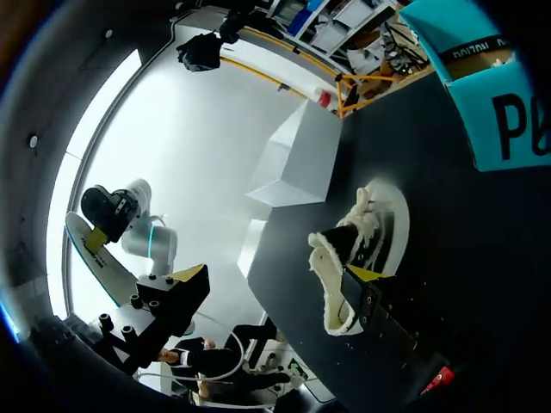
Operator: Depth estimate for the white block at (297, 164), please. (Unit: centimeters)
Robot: Approx. 45.5 centimeters
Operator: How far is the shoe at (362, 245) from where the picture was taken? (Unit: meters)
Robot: Approx. 0.211 meters
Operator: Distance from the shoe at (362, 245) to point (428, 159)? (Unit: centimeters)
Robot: Approx. 19.5 centimeters
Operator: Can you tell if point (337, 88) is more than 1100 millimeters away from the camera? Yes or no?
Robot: Yes
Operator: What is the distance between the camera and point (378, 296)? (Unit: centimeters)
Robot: Approx. 6.4 centimeters
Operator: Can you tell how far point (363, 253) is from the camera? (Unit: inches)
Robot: Approx. 8.3 inches
